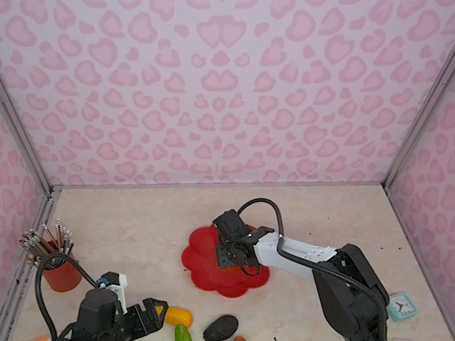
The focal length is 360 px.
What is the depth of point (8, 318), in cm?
96.7
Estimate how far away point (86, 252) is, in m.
1.075
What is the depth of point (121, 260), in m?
1.047
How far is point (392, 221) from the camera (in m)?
1.150
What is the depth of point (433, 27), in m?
0.877
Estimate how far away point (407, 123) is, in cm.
108.7
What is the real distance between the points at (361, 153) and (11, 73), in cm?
107.3
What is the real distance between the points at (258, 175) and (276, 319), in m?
0.518
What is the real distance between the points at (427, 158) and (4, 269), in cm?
128.9
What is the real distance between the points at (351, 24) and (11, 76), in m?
0.887
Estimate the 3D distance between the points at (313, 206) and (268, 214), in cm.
16.2
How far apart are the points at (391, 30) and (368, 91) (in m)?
0.160
